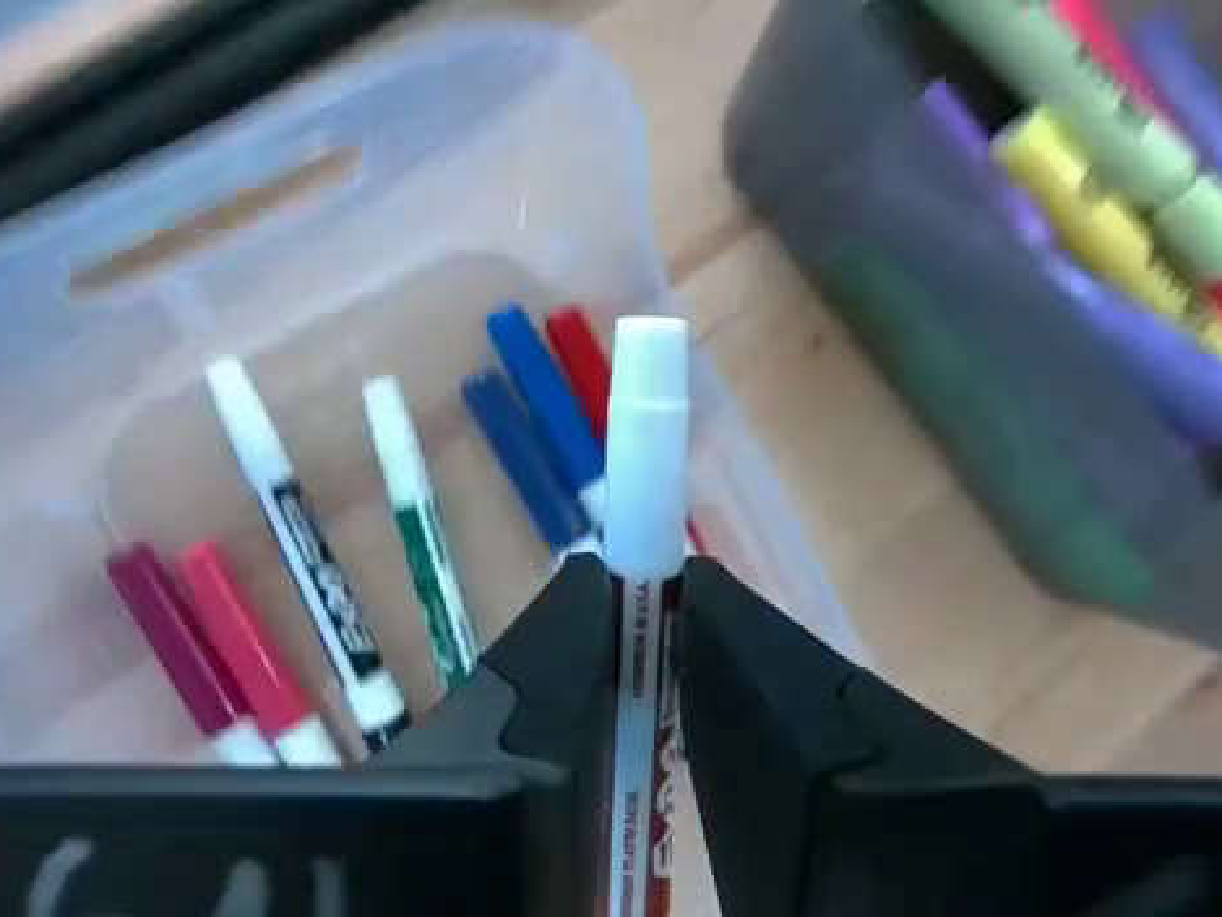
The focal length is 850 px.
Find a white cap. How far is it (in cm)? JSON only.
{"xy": [650, 423], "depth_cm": 9.6}
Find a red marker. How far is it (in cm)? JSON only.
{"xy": [290, 720], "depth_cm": 18.5}
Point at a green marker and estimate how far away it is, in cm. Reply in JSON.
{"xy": [405, 472], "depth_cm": 20.0}
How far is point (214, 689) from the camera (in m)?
0.184
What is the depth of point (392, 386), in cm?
20.0
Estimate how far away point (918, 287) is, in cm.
20.2
